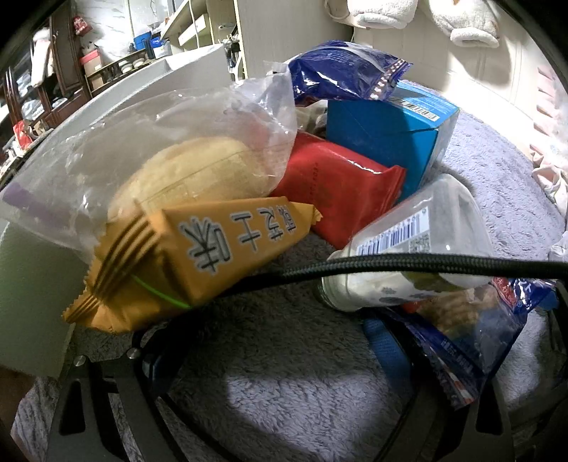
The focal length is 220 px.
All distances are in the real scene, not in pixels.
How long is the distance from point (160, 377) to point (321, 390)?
0.061 meters

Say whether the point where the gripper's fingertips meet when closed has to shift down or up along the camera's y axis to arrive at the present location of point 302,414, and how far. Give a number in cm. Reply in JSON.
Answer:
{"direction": "down", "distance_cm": 2.9}

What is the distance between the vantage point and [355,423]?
0.201 feet

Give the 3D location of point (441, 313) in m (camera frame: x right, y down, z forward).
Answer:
(0.080, 0.033, 0.084)

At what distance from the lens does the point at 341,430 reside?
2.36 inches

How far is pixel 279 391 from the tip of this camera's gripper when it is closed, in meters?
0.062

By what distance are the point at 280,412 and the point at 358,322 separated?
0.170ft

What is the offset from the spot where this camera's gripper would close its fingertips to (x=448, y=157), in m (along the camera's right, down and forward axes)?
(0.174, -0.128, 0.032)

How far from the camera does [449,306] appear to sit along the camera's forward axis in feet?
0.275

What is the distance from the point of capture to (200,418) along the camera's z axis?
0.065 m

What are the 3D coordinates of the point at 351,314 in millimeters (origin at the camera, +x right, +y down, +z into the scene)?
(32, 30, 94)

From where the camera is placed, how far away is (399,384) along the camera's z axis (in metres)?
0.067

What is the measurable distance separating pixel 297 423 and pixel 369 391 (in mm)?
32

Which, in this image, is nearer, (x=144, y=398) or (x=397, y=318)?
(x=144, y=398)

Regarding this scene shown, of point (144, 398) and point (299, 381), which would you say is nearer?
point (144, 398)

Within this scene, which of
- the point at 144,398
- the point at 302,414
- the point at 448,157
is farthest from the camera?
the point at 448,157

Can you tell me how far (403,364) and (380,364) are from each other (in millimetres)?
13

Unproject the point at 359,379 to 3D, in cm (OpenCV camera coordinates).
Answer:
(3.2, 5.4, 7.4)

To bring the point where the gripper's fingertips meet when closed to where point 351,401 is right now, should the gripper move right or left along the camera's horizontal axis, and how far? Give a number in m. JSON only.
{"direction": "right", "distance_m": 0.028}

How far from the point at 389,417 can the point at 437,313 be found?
0.055 metres

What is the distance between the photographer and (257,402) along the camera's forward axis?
70mm

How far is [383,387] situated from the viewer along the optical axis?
71 mm

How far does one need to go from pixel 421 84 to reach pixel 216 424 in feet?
2.094

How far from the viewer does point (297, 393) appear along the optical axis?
2.83 inches

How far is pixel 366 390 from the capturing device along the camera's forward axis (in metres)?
0.070

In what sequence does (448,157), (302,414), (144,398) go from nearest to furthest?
(144,398)
(302,414)
(448,157)
